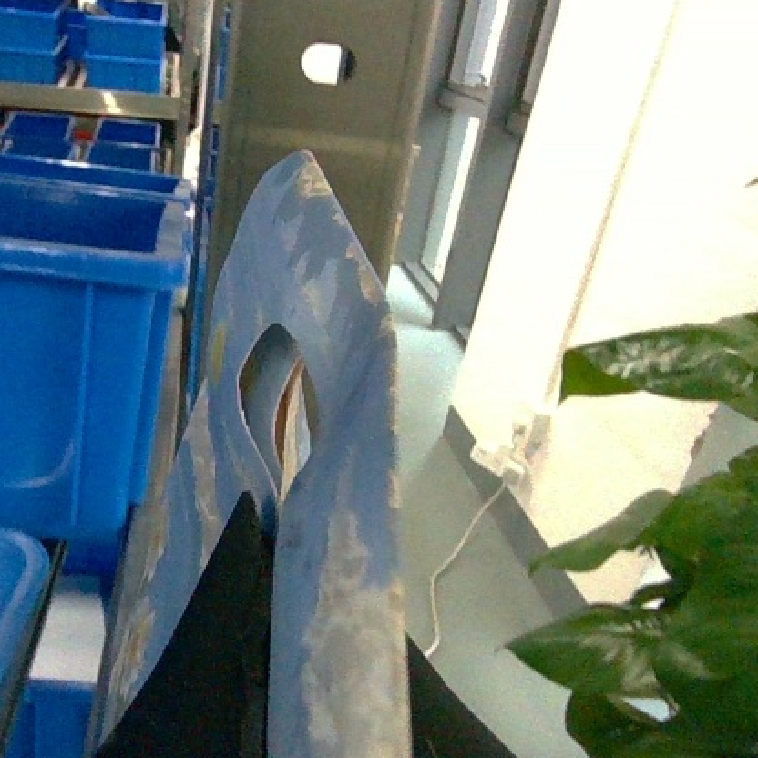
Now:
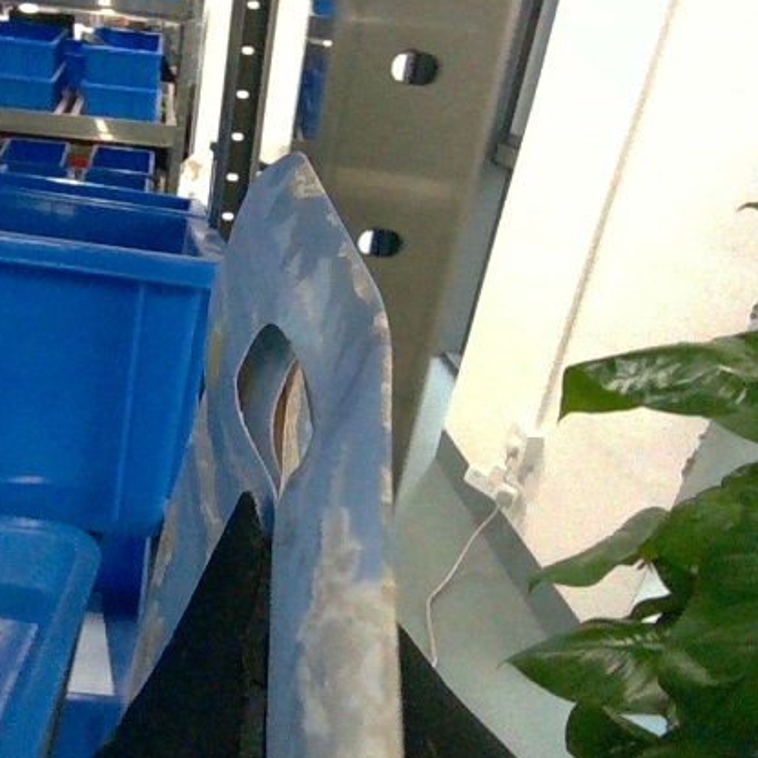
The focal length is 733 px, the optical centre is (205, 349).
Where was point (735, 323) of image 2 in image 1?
[749, 299]
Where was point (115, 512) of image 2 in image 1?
[72, 518]
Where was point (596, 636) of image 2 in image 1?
[597, 622]
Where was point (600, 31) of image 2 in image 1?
out of view
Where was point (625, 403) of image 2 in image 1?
[627, 387]
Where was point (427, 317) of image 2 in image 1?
hidden
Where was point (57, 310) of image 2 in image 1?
[2, 312]
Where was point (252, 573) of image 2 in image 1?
on the gripper
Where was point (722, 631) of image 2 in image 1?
[722, 621]
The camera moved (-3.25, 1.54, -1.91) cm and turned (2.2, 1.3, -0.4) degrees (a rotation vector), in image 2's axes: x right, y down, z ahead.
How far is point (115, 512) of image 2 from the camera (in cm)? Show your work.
Same point in image 1: (72, 518)
Lens distortion: small
Without the rotation = (72, 518) rotated by (-2.2, -1.3, 0.4) degrees = (52, 548)
Shift in x = 52 - 115 = -63 px
Pixels from centre = 52 - 205 = -153 px
Depth = (focal length * move right - pixels from centre * move ahead) / shift = (733 * (-3.25) - (-153) * (-1.91)) / (-63) = (-2382.25 - 292.23) / (-63) = -2674.48 / (-63) = 42.5 cm
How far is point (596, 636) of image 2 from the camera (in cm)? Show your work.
Same point in image 1: (597, 622)
Lens distortion: small
Without the rotation = (597, 622) rotated by (-2.2, -1.3, 0.4) degrees = (580, 654)
Shift in y = 654 - 636 = 18 px
Pixels from centre = 654 - 349 = 305 px
Depth = (focal length * move down - pixels from centre * move ahead) / shift = (733 * 1.54 - 305 * (-1.91)) / 18 = (1128.82 - (-582.55)) / 18 = 1711.37 / 18 = 95.1 cm
